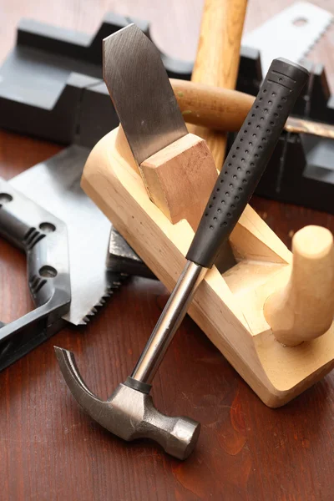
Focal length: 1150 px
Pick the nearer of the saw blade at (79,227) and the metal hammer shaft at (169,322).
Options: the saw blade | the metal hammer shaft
the metal hammer shaft
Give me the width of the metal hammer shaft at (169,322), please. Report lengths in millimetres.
15 mm
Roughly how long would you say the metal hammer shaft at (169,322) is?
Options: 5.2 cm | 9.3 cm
9.3 cm
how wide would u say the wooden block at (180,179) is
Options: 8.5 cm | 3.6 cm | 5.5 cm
5.5 cm
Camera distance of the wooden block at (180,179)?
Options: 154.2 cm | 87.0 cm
87.0 cm
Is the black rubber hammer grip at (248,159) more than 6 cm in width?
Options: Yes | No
No
